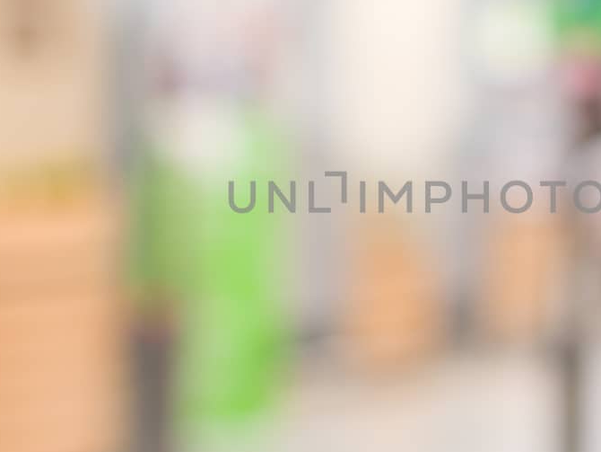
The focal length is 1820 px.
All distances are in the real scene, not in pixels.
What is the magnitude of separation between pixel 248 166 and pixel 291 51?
7.75ft

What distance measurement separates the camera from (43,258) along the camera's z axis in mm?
6487

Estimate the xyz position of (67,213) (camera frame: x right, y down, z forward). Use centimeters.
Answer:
(-84, -5, 669)

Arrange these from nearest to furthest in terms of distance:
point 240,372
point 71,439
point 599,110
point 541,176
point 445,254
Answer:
point 541,176, point 599,110, point 71,439, point 240,372, point 445,254

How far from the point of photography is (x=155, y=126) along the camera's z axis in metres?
7.73

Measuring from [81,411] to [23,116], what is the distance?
160cm

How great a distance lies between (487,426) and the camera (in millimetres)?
7854

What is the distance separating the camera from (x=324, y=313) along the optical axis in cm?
989

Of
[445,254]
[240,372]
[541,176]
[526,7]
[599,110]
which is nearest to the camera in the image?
[541,176]

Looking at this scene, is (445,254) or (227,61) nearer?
(227,61)

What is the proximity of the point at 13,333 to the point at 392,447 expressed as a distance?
1.70m

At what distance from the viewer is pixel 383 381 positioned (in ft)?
30.3

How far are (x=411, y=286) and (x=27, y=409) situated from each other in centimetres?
396

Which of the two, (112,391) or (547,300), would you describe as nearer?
(112,391)

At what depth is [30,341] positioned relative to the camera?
6.38 meters

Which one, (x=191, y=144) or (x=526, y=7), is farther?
(x=526, y=7)

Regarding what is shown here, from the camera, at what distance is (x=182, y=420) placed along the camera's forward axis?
19.3 ft

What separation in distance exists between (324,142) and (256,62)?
5.05ft

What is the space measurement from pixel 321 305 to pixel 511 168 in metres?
1.59

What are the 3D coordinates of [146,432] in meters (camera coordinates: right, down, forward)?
(-0.39, 0.53, 4.72)

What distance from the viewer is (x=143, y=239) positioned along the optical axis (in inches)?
298

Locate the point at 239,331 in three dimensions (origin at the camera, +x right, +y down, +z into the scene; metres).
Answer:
(-0.26, 0.45, 7.80)

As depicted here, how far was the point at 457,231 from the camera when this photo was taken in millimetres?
10814
